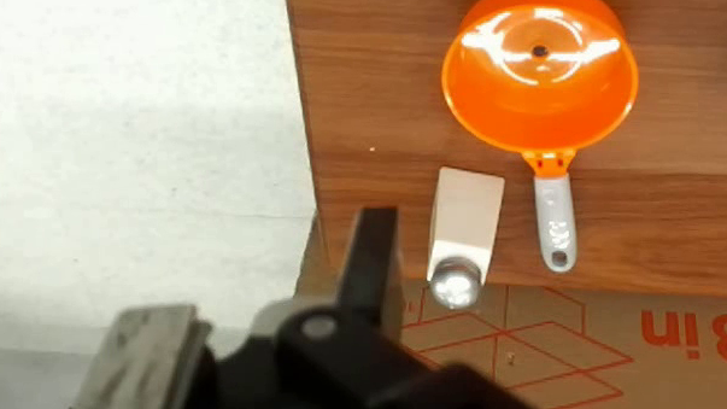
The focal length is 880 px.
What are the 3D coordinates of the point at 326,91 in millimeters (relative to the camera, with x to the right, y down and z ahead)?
(-19, -59, 463)

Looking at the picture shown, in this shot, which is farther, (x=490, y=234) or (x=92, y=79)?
(x=92, y=79)

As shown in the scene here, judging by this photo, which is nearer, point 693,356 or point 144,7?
point 693,356

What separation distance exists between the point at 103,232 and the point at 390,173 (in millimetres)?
1247

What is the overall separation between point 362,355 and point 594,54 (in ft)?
1.052

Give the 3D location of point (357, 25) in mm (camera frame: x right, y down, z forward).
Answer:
(-3, -88, 436)

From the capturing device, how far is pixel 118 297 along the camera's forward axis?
1.748 m

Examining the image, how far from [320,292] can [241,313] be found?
1.179 metres

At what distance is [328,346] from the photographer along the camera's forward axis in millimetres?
113

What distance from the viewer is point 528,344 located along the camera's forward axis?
533 millimetres

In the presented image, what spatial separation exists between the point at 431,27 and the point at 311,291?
0.211 m

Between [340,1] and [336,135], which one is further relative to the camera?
[336,135]

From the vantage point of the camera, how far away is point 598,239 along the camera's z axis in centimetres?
49.0

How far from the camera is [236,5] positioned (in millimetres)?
1292

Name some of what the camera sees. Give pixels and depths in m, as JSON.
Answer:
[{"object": "orange pan", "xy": [539, 69], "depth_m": 0.416}, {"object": "white shaker", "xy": [464, 220], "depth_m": 0.447}]

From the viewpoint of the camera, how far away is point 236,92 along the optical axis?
139.1cm

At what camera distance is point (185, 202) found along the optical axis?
156.1cm

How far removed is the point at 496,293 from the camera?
556 mm
